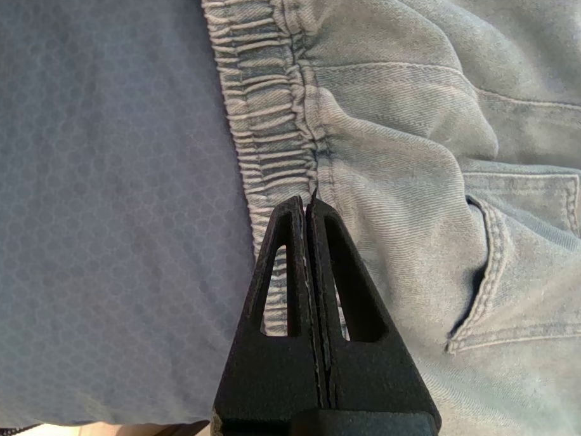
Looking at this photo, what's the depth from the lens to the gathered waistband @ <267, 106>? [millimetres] 216
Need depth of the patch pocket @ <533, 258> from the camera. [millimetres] 241
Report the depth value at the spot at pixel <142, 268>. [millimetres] 215
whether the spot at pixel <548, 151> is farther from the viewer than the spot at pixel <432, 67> yes
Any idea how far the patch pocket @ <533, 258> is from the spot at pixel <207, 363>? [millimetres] 195
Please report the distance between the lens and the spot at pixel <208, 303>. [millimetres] 229
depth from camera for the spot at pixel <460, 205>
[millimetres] 218
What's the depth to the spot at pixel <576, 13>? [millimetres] 257
